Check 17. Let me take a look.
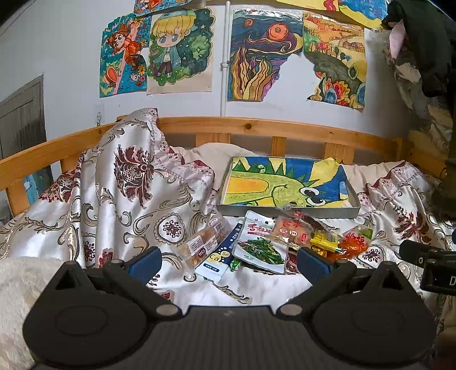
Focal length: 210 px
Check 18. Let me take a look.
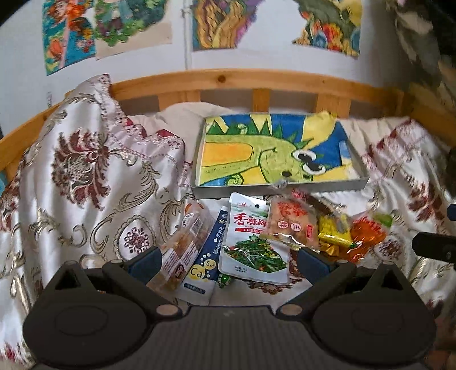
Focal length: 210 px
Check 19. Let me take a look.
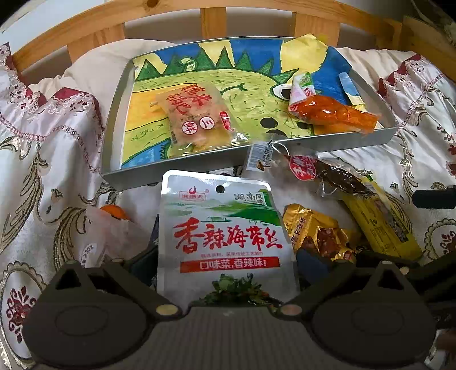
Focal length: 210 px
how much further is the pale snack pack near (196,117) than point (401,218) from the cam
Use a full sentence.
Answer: With point (401,218) set to zero depth, the pale snack pack near (196,117) sits at 5.5 cm.
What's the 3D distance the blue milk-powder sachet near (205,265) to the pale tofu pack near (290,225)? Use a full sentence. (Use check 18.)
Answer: The 3D distance between the blue milk-powder sachet near (205,265) and the pale tofu pack near (290,225) comes to 12.9 cm.
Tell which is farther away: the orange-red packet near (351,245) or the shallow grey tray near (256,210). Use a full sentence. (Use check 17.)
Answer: Comparing how far the orange-red packet near (351,245) and the shallow grey tray near (256,210) are from the camera, the farther is the shallow grey tray.
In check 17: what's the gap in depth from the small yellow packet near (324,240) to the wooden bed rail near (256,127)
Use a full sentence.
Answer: The front-to-back separation from the small yellow packet near (324,240) back to the wooden bed rail near (256,127) is 30.8 cm.
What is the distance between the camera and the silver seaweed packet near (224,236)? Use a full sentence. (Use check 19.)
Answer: The silver seaweed packet near (224,236) is at a depth of 14.0 cm.
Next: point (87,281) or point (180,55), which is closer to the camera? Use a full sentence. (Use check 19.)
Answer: Of point (87,281) and point (180,55), the shallower in depth is point (87,281).
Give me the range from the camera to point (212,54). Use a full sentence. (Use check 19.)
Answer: The distance between the lens and point (212,54) is 29.7 cm.
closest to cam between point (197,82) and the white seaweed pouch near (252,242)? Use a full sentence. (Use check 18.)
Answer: The nearer to the camera, of point (197,82) and the white seaweed pouch near (252,242), is the white seaweed pouch near (252,242).
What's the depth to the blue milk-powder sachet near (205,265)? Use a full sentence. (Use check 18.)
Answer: Measured from the camera, the blue milk-powder sachet near (205,265) is 27.2 cm away.
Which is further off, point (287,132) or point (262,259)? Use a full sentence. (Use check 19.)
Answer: Looking at point (287,132) and point (262,259), the one further back is point (287,132).
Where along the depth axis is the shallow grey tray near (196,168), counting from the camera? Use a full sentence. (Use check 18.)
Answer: The camera sees the shallow grey tray near (196,168) at a depth of 42.5 cm.
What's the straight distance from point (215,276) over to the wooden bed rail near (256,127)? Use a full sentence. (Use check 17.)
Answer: Taking depth into account, point (215,276) and the wooden bed rail near (256,127) are 50.4 cm apart.
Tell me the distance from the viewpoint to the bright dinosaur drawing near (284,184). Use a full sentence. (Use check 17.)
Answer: The distance from the camera to the bright dinosaur drawing near (284,184) is 59.4 cm.
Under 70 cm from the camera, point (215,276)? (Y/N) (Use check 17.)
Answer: Y.
